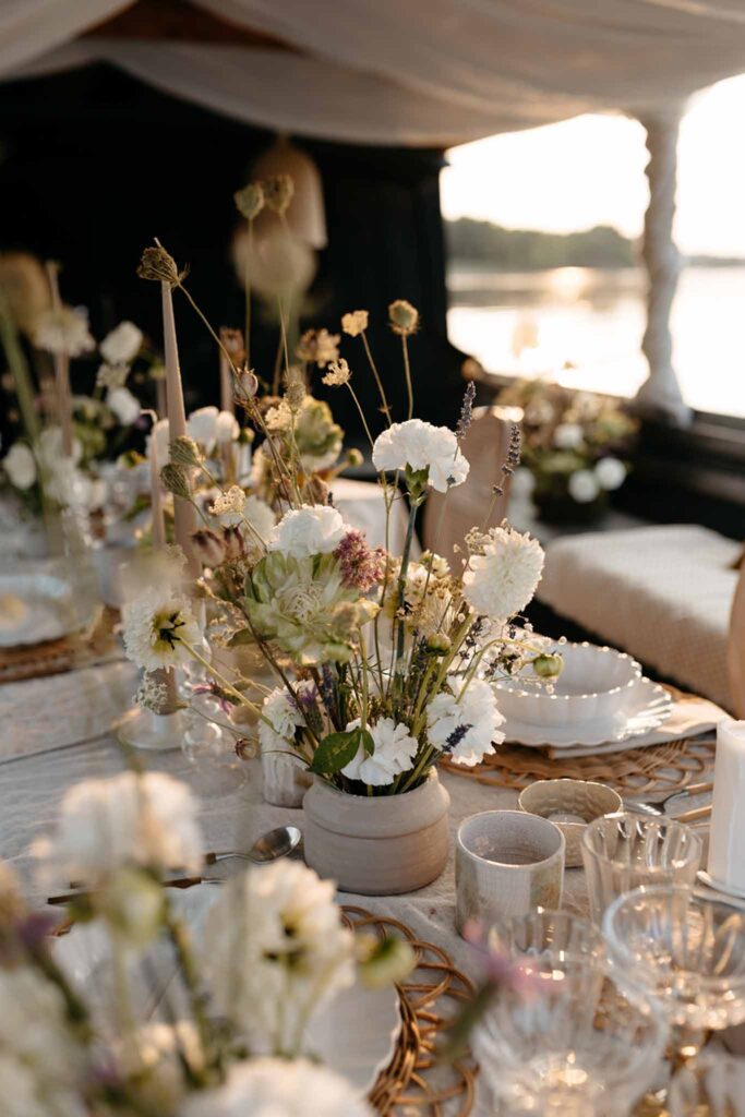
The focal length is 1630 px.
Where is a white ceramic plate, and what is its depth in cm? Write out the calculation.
Location: (328, 1032)
Edges: (63, 935), (396, 1042)
Size in pixels = sqrt((396 - 63)^2 + (1042 - 935)^2) = 350 px
Physical size ≈ 22.2 cm
Distance from the camera = focal length * physical size / size in pixels = 1630 * 22.2 / 350 = 103.4 cm
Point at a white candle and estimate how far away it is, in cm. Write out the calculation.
Location: (177, 428)
Edges: (164, 283), (190, 575)
Size in pixels = sqrt((190 - 164)^2 + (575 - 283)^2) = 293 px
Physical size ≈ 24.4 cm
Distance from the camera = focal length * physical size / size in pixels = 1630 * 24.4 / 293 = 135.7 cm
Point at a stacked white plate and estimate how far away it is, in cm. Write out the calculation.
Location: (586, 703)
Edges: (503, 711), (665, 692)
Size in pixels = sqrt((665 - 503)^2 + (711 - 692)^2) = 163 px
Physical size ≈ 14.1 cm
Distance from the camera = focal length * physical size / size in pixels = 1630 * 14.1 / 163 = 141.0 cm
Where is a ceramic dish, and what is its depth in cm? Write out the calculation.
Location: (600, 730)
Edges: (506, 739), (671, 705)
Size in pixels = sqrt((671 - 506)^2 + (739 - 705)^2) = 168 px
Physical size ≈ 14.4 cm
Distance from the camera = focal length * physical size / size in pixels = 1630 * 14.4 / 168 = 139.7 cm
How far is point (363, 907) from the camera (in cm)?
116.3
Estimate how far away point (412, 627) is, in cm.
114.7
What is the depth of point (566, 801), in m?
1.257
